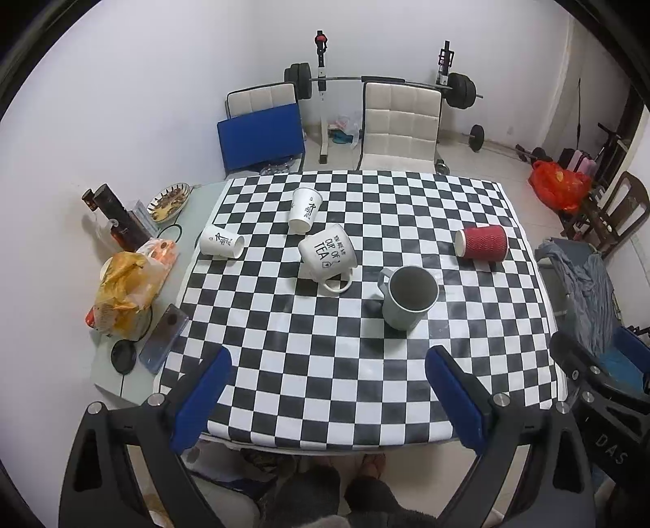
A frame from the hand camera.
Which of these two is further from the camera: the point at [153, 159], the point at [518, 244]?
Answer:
the point at [153, 159]
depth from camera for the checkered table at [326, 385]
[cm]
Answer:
45.4 cm
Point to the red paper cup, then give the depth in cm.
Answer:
[482, 241], 50.8 cm
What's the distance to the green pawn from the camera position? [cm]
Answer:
I can't find the green pawn in this picture.
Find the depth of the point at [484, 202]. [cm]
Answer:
67.5 cm
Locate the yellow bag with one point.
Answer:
[122, 293]
